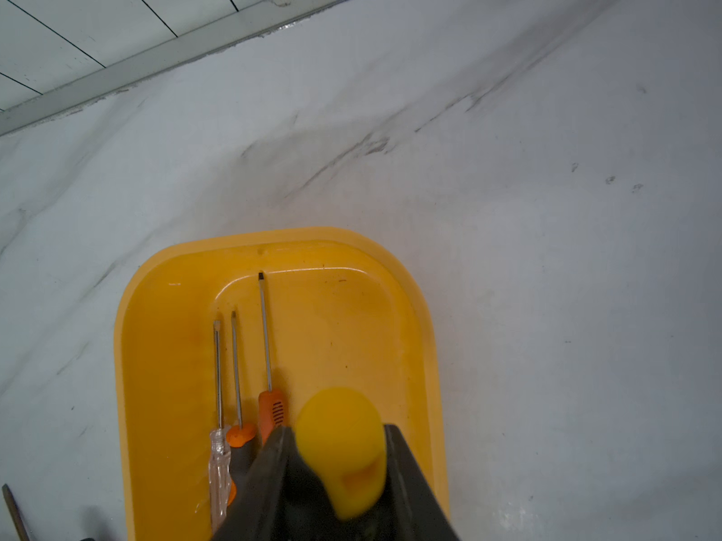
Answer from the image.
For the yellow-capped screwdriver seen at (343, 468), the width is 2 cm.
